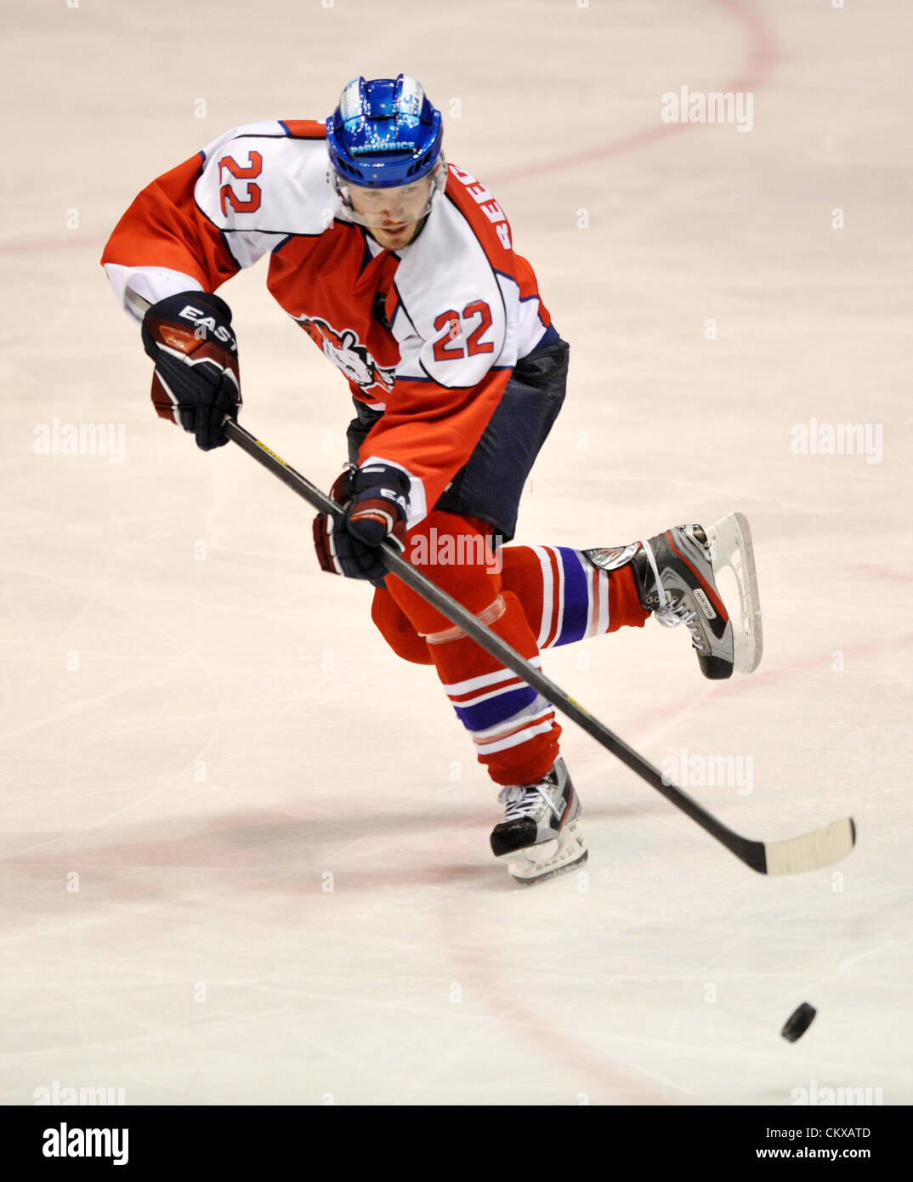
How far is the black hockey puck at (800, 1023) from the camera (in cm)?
413.3
